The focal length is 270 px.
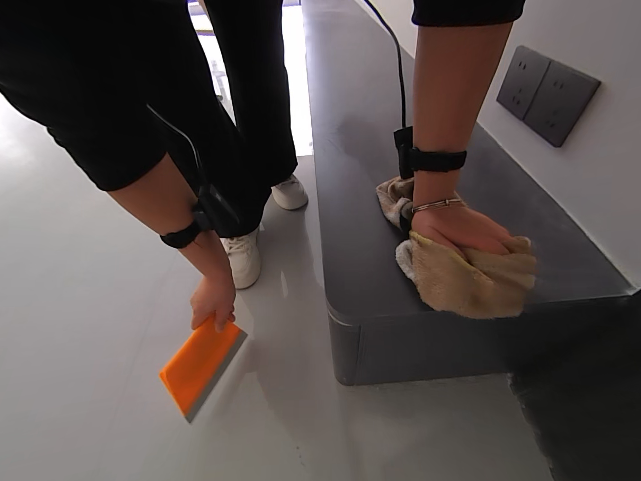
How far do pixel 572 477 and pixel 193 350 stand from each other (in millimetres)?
602

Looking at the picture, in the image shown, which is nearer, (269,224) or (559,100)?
(559,100)

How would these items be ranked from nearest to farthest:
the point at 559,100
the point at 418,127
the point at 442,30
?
the point at 442,30
the point at 418,127
the point at 559,100

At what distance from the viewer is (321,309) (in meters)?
0.595

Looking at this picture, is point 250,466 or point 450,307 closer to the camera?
point 450,307

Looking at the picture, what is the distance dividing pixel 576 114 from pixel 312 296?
53.2cm

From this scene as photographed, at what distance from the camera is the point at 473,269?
28.2 cm

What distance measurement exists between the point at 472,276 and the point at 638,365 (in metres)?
0.243

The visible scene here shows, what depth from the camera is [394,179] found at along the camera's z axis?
0.429 metres

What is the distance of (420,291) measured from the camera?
300mm

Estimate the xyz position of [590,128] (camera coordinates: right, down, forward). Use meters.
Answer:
(0.345, -0.143, 0.348)

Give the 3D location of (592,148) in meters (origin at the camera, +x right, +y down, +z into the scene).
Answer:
(0.346, -0.117, 0.346)

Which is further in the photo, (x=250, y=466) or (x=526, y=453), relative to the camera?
(x=250, y=466)

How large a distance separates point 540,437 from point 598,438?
0.298 ft

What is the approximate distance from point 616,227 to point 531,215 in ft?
0.278

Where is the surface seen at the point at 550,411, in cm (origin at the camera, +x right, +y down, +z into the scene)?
(37.1, 27.7, 43.9)

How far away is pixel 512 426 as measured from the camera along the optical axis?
464 millimetres

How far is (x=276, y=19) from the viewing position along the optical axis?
1.634 ft

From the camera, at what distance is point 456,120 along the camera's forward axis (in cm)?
28.7

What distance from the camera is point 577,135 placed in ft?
1.187

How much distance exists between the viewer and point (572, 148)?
369 millimetres

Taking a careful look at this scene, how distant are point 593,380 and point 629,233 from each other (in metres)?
0.220

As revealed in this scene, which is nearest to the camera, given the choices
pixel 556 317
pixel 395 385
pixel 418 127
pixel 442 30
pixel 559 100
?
pixel 442 30
